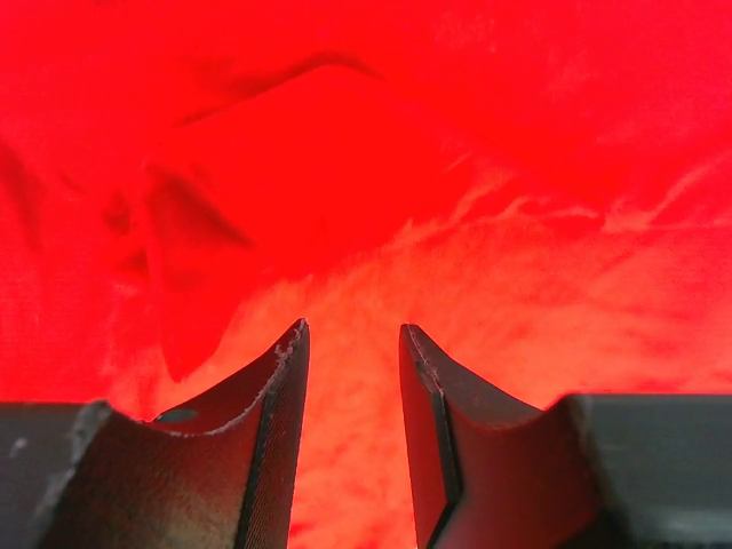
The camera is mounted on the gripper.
the red cloth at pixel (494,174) axial distance ahead of gripper: 2.6 in
gripper lateral delta to the red cloth: right 2.2 in
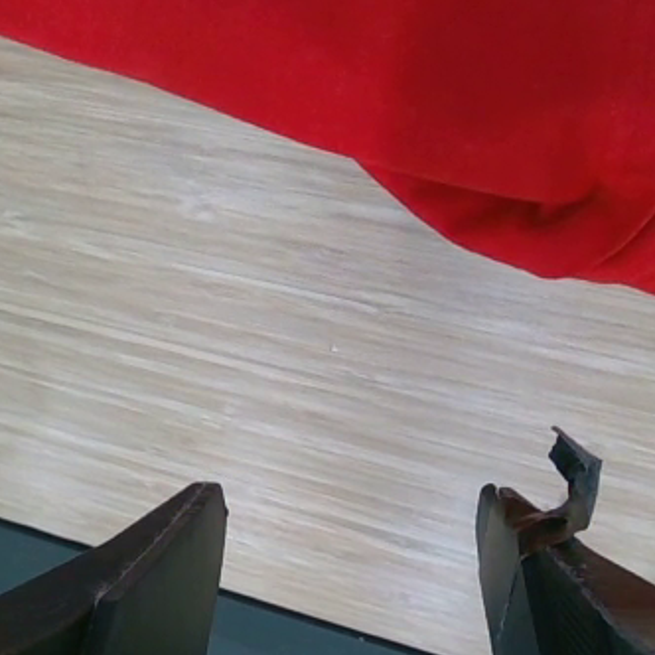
the red cloth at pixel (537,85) axial distance ahead of gripper: 3.5 in
gripper lateral delta to the red cloth: right 1.7 in
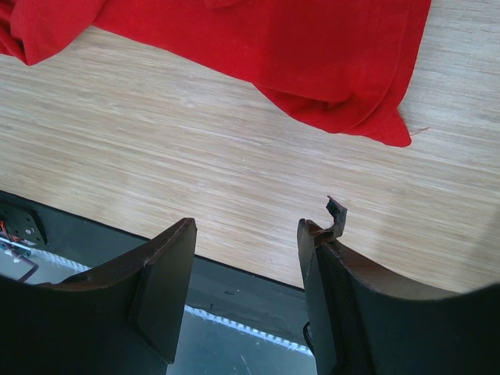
the red cloth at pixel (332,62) axial distance ahead of gripper: 3.2 in
gripper lateral delta to the red cloth: right 1.9 in
